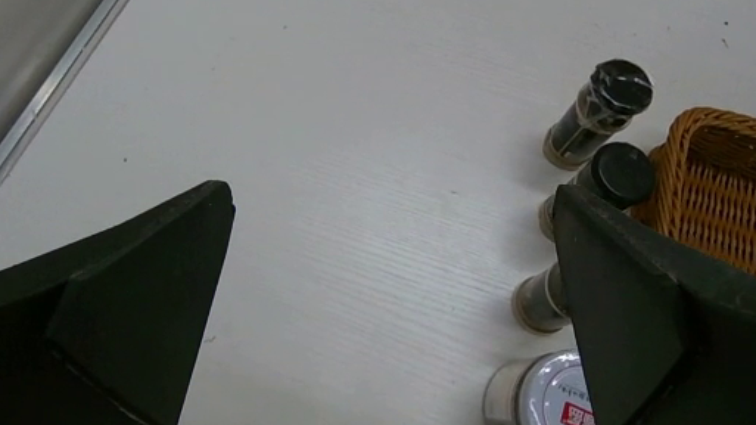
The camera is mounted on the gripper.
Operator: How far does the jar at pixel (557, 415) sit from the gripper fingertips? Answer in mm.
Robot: Approximately 208 millimeters.
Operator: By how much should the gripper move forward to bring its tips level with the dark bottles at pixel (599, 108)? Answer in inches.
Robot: Estimated 6.8 inches.
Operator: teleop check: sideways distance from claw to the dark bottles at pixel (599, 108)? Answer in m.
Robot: Maybe 0.128 meters to the right.
